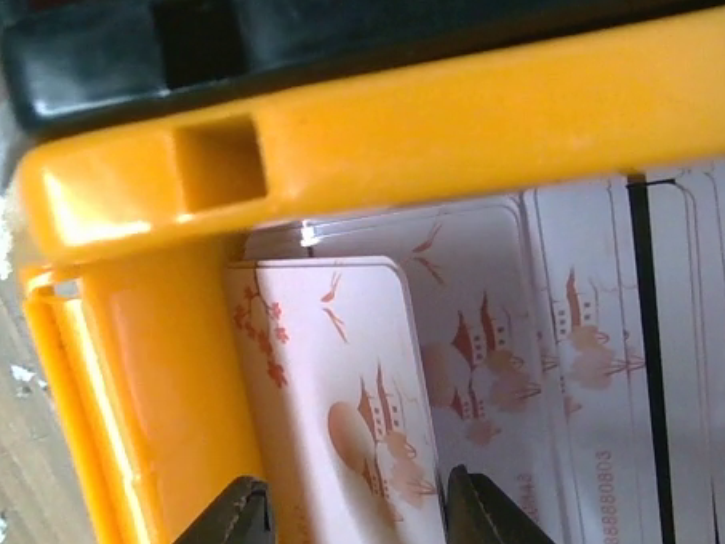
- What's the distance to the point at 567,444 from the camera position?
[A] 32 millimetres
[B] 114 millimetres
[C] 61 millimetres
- [B] 114 millimetres
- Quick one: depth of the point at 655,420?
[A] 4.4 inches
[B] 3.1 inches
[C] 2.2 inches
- [A] 4.4 inches
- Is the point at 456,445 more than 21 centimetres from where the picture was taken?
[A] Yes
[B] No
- [B] No
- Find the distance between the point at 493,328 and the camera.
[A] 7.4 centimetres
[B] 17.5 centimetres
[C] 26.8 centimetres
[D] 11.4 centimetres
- [D] 11.4 centimetres
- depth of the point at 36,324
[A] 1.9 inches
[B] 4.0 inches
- [B] 4.0 inches
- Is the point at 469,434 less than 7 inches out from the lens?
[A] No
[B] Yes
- [B] Yes
